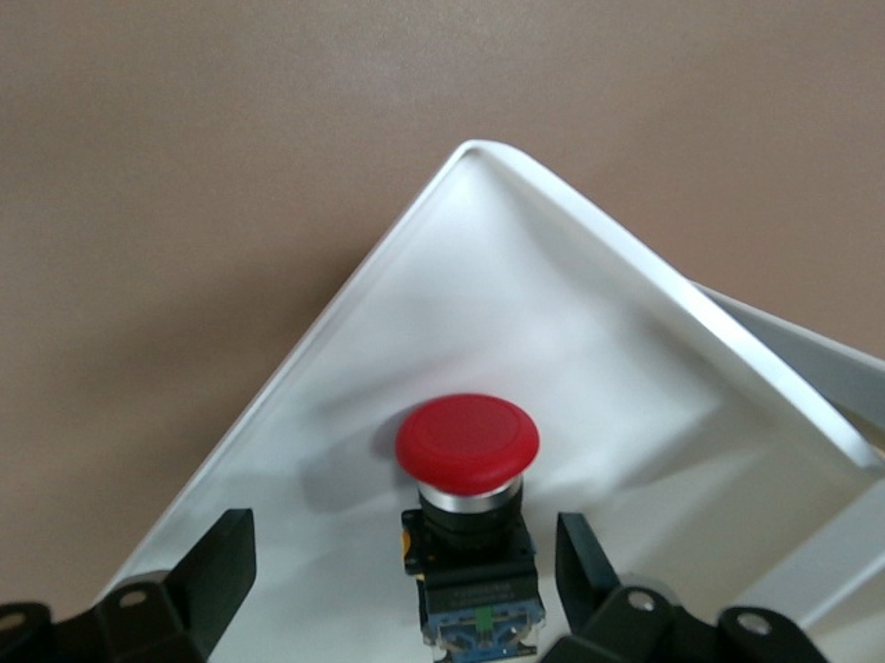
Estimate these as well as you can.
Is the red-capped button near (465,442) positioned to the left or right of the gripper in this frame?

right

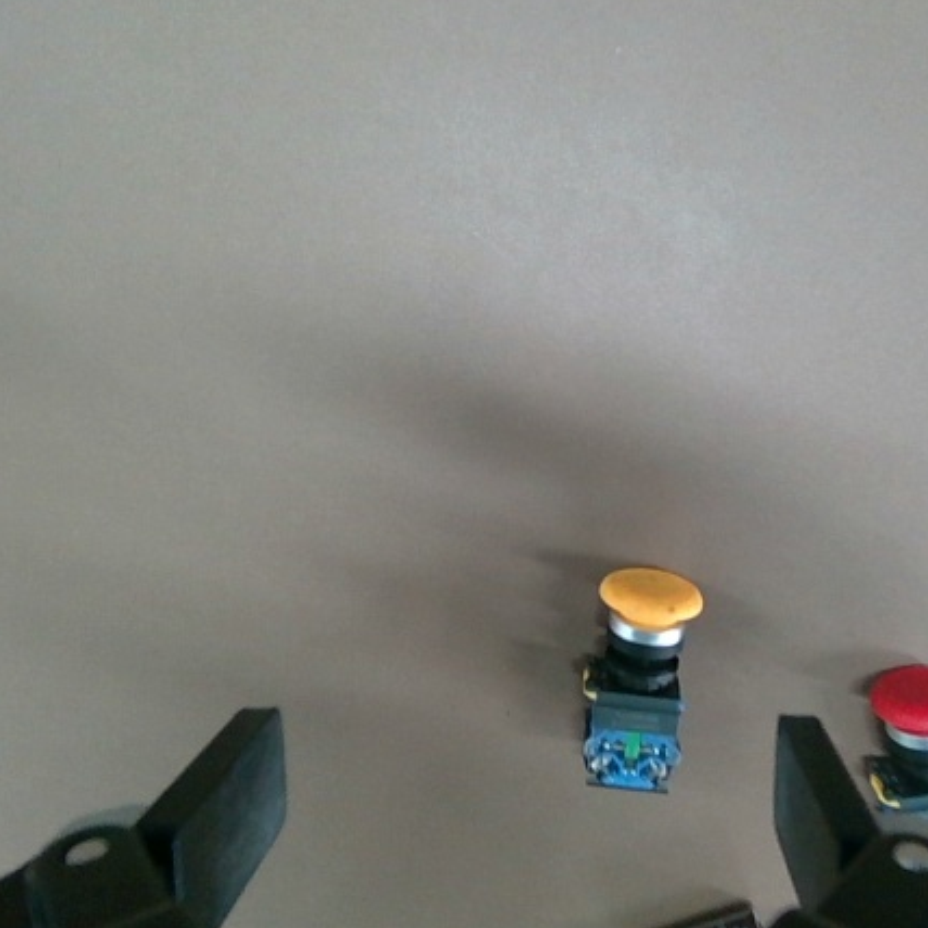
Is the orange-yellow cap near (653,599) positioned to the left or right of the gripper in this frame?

right

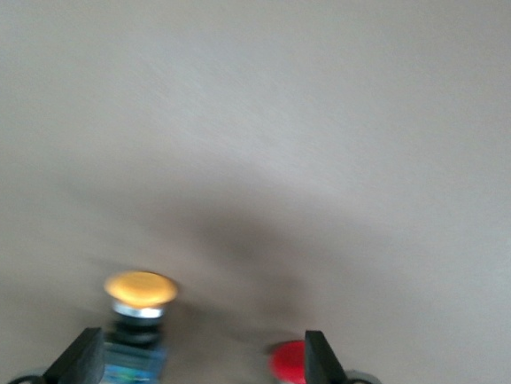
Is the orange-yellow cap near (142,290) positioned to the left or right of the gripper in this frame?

left

